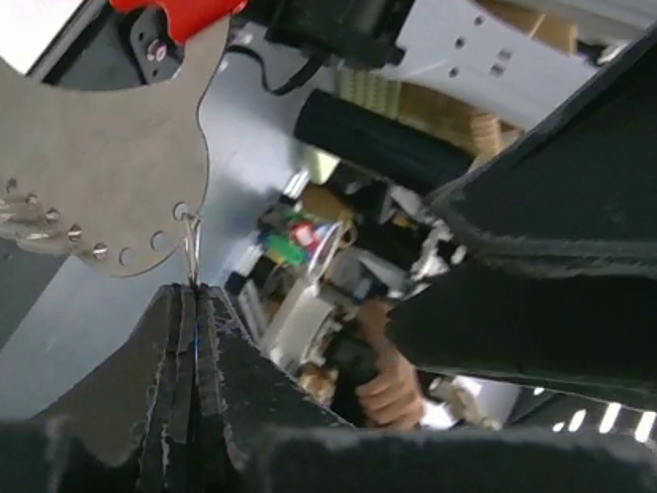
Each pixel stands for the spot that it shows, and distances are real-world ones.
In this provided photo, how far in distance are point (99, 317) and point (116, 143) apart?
1.490 feet

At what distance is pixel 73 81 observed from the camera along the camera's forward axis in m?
0.395

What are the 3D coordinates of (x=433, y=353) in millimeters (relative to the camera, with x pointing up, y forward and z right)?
(-24, 163, 23)

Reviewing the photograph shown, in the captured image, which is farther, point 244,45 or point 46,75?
point 244,45

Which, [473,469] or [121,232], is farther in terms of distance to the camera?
[121,232]

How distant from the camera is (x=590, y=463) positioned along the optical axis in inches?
1.40

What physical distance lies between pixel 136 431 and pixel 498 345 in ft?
0.371

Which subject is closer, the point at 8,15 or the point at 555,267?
the point at 555,267

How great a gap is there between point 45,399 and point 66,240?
45.5 cm

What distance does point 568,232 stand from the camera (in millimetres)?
132

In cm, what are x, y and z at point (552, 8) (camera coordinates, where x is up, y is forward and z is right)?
(26.5, 80.9, 24.4)

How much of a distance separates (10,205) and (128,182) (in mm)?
30

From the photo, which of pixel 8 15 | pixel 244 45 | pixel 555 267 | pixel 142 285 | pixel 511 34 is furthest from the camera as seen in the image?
pixel 142 285

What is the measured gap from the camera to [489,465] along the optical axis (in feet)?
0.113

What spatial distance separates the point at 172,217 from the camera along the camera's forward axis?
0.157 metres

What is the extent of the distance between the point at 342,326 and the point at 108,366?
1.074 m

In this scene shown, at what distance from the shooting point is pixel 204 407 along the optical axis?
8.1 cm

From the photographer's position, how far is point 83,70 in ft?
1.311

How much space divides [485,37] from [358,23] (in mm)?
78

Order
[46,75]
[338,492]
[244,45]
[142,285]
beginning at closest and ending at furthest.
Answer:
[338,492] < [46,75] < [244,45] < [142,285]

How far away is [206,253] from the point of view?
0.755 metres

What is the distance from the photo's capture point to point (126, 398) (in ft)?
0.265

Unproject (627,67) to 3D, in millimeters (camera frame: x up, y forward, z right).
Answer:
(36, 150, 59)
